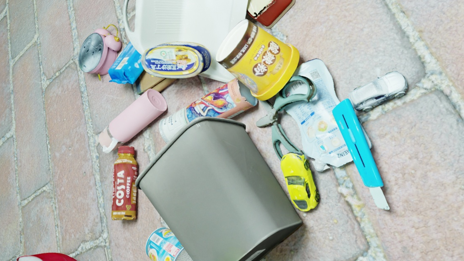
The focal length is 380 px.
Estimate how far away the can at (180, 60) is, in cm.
82.2
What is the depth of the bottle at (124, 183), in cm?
92.5
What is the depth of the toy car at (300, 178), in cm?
65.3
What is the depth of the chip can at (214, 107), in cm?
80.6
